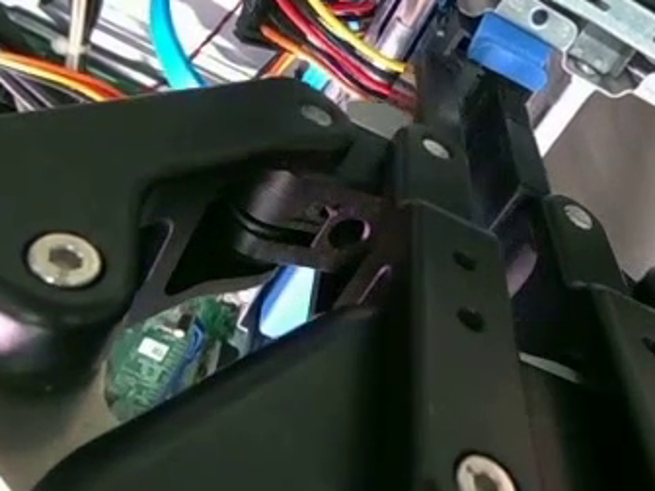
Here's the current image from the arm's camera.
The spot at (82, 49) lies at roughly 0.26 m from the camera.
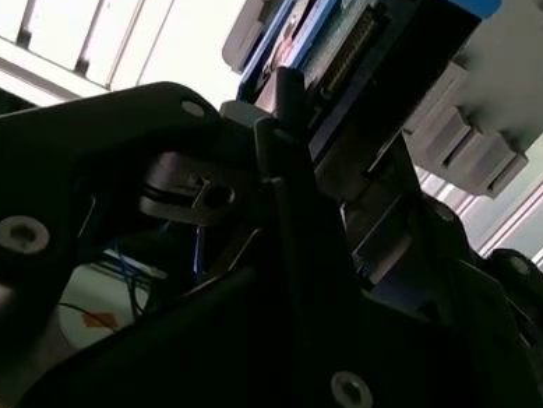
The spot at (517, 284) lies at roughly 0.12 m from the camera.
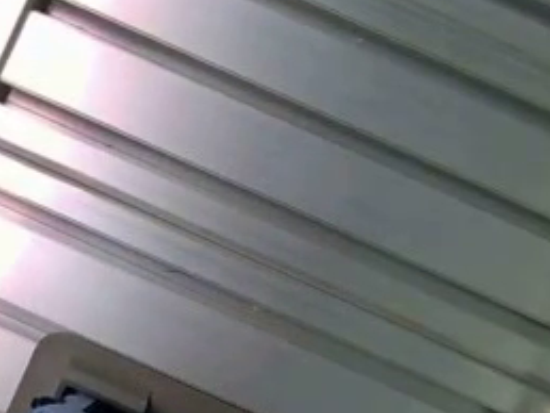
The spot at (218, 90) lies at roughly 0.34 m from the camera.
